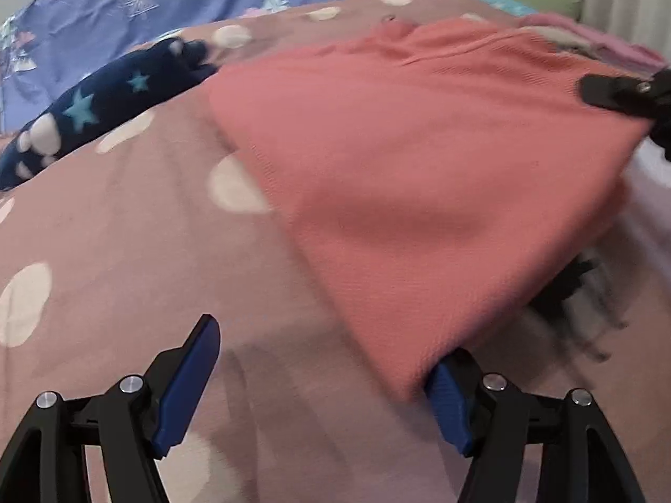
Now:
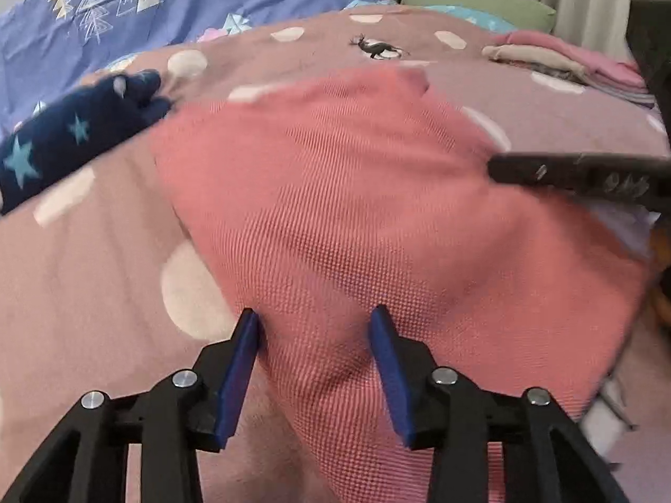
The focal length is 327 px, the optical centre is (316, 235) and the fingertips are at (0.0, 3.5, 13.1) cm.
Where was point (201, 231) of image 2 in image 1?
[255, 157]
